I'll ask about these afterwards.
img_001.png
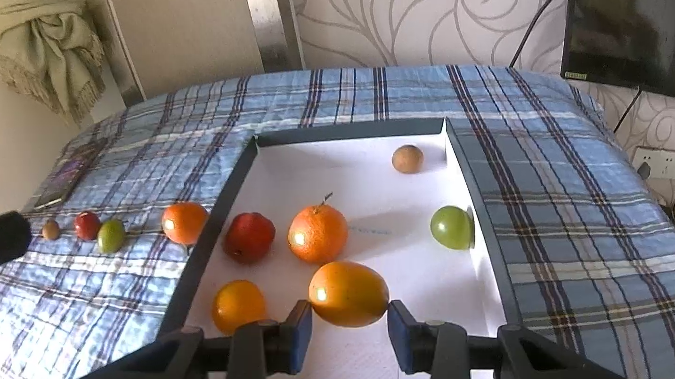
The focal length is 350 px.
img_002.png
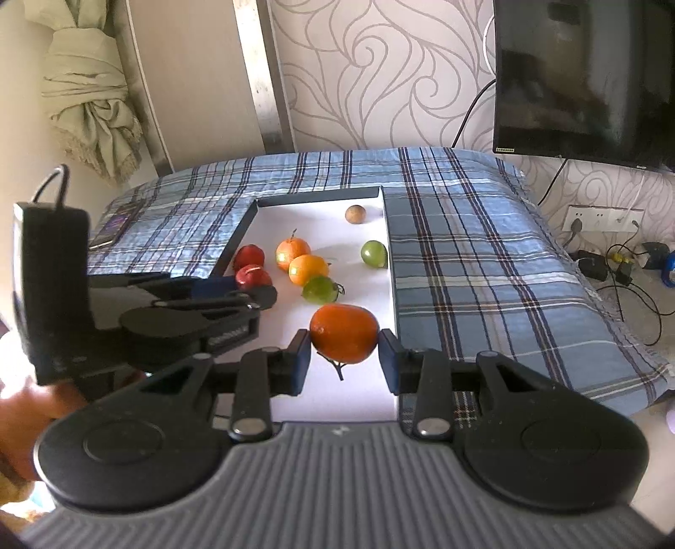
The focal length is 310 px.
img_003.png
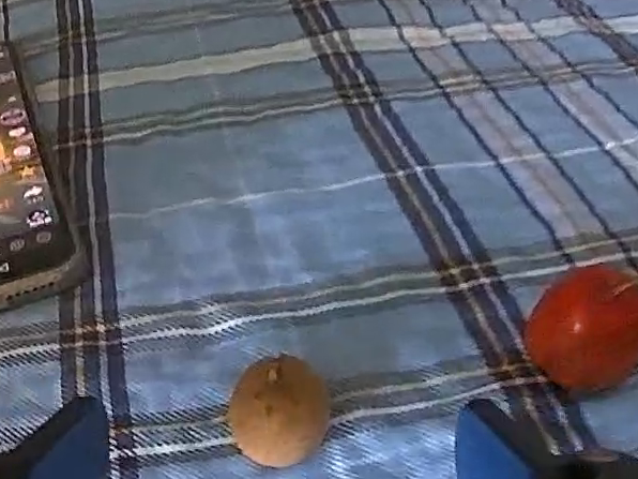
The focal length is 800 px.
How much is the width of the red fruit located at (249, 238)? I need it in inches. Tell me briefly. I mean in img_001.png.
1.3 inches or so.
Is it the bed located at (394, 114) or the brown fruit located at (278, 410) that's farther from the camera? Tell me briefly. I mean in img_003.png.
The bed is further.
